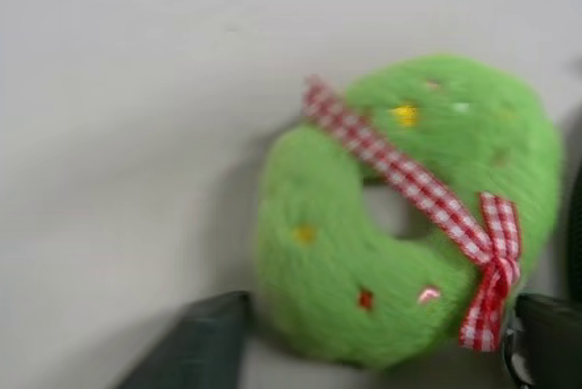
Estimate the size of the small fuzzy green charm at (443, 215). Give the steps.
True size ≈ 5.7 cm
Endpoints: (262, 195), (552, 227)
Size in pixels = √((552 − 262)² + (227 − 195)²) = 292 px
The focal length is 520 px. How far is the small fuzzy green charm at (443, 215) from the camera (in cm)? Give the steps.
Depth = focal length × true size / size in pixels = 520 × 5.7 / 292 = 10.2 cm
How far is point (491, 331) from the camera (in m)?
0.097
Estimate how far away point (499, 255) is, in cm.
9.5
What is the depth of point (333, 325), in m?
0.093
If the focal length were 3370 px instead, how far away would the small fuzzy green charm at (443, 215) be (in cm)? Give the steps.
Depth = focal length × true size / size in pixels = 3370 × 5.7 / 292 = 65.8 cm
